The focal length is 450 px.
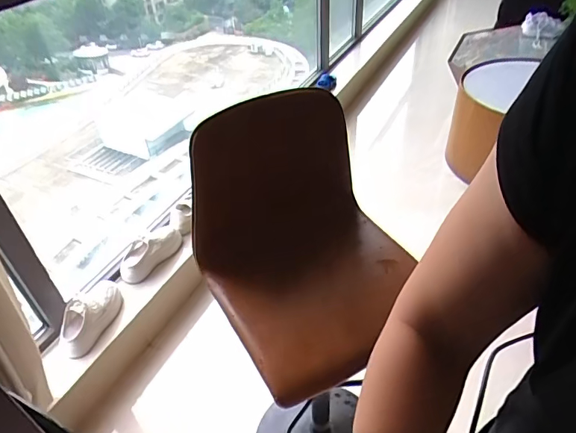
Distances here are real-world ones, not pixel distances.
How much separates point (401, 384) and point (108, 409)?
4.886 ft

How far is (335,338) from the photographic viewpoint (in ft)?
2.530

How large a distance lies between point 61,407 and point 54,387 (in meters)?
0.066

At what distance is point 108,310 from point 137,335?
0.436ft

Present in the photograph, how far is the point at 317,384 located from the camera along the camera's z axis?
0.732 metres

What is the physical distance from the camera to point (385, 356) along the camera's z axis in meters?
0.371

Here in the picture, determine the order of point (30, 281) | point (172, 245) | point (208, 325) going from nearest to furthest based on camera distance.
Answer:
point (30, 281)
point (172, 245)
point (208, 325)

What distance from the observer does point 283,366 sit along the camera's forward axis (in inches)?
28.86

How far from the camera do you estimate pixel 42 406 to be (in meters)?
1.221

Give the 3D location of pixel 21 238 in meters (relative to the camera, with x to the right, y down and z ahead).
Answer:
(-0.729, 0.060, 1.231)

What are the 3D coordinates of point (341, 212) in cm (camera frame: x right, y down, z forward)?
(11.8, -0.9, 99.4)

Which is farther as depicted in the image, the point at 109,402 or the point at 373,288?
the point at 109,402

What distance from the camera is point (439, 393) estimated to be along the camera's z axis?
36.6 cm

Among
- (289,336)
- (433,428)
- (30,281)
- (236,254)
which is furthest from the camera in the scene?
(30,281)

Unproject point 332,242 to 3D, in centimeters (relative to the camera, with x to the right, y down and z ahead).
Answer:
(10.0, 5.8, 101.7)

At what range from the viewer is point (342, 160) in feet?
3.088

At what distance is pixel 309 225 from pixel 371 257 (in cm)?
17.6

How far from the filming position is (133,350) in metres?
1.549

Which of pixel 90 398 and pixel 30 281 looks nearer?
pixel 30 281

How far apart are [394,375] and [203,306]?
148.8 centimetres

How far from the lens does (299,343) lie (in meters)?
0.757

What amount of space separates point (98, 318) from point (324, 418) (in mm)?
772

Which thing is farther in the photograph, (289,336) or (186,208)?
(186,208)
